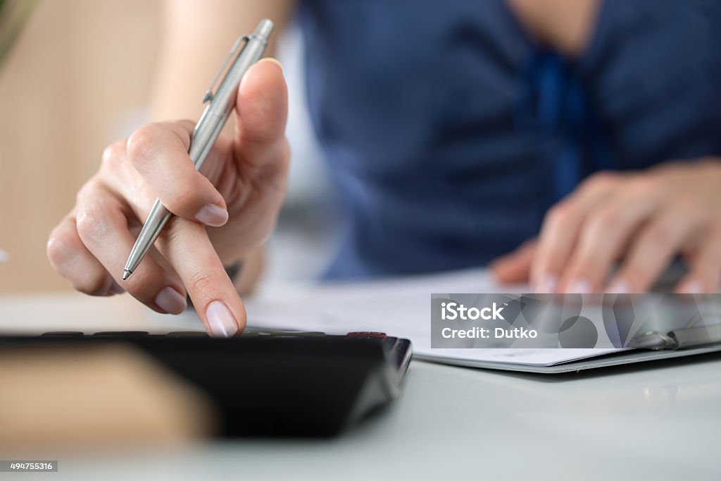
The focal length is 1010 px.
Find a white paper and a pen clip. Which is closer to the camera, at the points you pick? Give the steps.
White paper: pixel (396, 314), depth ≈ 49.4 cm
Pen clip: pixel (223, 67), depth ≈ 40.1 cm
Depths: 40.1 < 49.4
Answer: pen clip
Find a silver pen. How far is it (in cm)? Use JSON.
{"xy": [207, 129], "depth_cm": 37.2}
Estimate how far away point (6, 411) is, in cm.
30.2
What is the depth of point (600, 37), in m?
0.726
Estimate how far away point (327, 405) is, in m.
0.295
